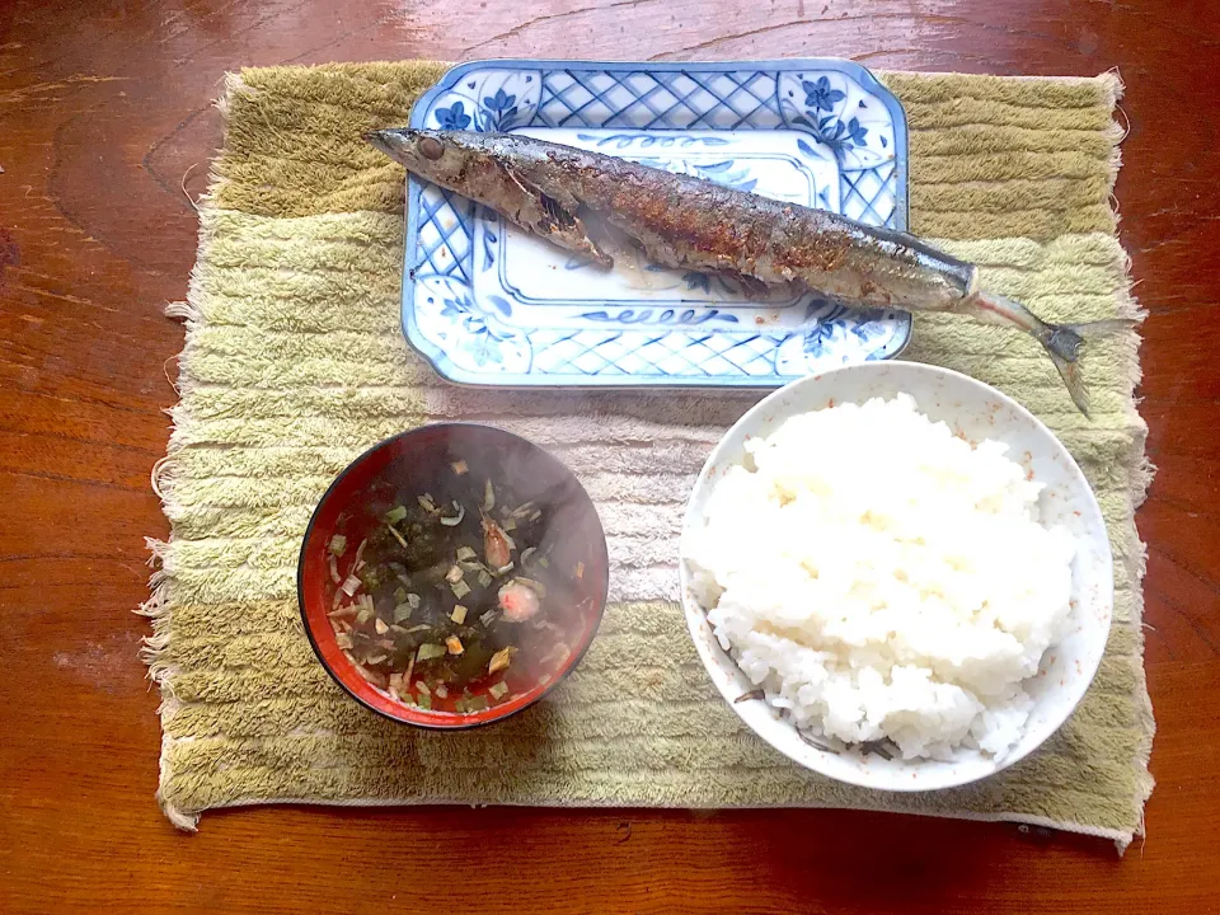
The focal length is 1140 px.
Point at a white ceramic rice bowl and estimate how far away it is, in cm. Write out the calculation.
Pixel: (1054, 506)
Endpoints: (897, 361), (966, 780)
Span in pixels = √((966 - 897)² + (780 - 361)²) = 425 px
Real span ≈ 14.5 cm
Distance from the camera = focal length × real span / span in pixels = 1140 × 14.5 / 425 = 38.9 cm
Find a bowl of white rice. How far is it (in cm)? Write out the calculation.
Pixel: (895, 576)
Endpoints: (727, 435), (1066, 717)
Span in pixels = √((1066 - 727)² + (717 - 435)²) = 441 px
Real span ≈ 14.8 cm
Distance from the camera = focal length × real span / span in pixels = 1140 × 14.8 / 441 = 38.3 cm
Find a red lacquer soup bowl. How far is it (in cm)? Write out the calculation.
Pixel: (460, 586)
Endpoints: (315, 650), (590, 500)
Span in pixels = √((590 - 315)² + (650 - 500)²) = 313 px
Real span ≈ 11.4 cm
Distance from the camera = focal length × real span / span in pixels = 1140 × 11.4 / 313 = 41.5 cm
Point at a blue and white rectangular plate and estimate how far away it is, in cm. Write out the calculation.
Pixel: (651, 308)
Endpoints: (403, 285), (902, 167)
Span in pixels = √((902 - 403)² + (285 - 167)²) = 513 px
Real span ≈ 21.1 cm
Distance from the camera = focal length × real span / span in pixels = 1140 × 21.1 / 513 = 46.9 cm
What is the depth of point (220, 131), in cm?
48.5
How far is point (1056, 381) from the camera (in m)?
0.459
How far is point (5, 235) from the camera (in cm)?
47.7
